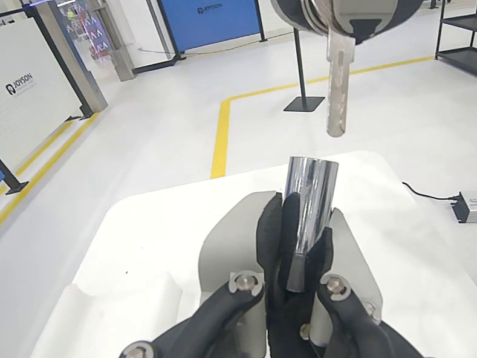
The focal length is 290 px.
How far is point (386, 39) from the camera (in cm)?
351.3
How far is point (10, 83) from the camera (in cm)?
234.5
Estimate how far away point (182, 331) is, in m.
0.08
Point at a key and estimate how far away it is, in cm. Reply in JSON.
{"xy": [340, 51], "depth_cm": 10.5}
